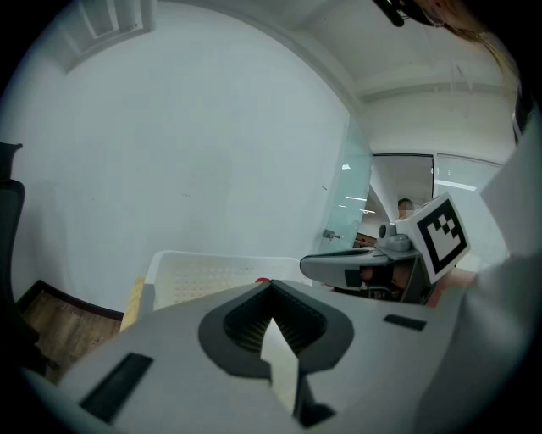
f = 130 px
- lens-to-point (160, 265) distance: 16 cm
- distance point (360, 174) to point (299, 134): 106 cm
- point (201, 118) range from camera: 54 cm
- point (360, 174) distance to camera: 141 cm
